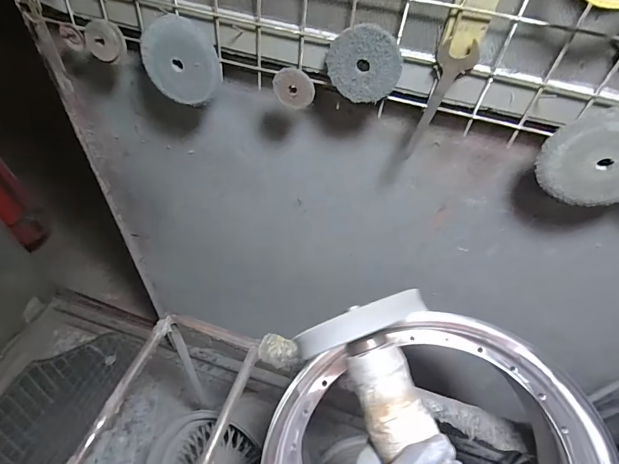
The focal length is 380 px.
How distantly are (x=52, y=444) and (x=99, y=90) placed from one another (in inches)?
43.63

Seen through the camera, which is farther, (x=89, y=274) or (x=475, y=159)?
(x=89, y=274)

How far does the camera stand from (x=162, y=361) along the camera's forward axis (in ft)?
4.314

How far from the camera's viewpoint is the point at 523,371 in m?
0.497

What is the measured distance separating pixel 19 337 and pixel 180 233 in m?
0.854

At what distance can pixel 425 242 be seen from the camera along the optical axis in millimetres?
685

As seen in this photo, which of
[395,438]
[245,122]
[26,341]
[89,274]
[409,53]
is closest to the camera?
[395,438]

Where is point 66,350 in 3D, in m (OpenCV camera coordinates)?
(-0.834, 0.406, 1.319)

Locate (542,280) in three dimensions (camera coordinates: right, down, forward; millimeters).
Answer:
(422, 88, 695)

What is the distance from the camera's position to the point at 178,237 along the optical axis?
2.966ft

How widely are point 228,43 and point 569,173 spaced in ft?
1.484

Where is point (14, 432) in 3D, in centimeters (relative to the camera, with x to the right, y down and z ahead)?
(-88.5, 60.0, 114.9)

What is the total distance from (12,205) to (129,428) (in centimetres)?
75.4

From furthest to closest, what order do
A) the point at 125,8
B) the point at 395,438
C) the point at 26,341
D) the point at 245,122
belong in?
the point at 26,341 → the point at 245,122 → the point at 125,8 → the point at 395,438

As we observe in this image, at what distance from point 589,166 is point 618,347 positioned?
440 mm

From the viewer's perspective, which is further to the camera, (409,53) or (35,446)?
(35,446)

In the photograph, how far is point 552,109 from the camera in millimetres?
436

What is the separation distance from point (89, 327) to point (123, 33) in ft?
3.896

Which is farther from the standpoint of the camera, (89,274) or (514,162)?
(89,274)

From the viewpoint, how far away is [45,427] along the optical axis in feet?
3.873

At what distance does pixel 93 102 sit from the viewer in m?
0.656

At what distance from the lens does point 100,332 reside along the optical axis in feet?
4.496

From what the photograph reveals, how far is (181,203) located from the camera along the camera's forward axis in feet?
2.680
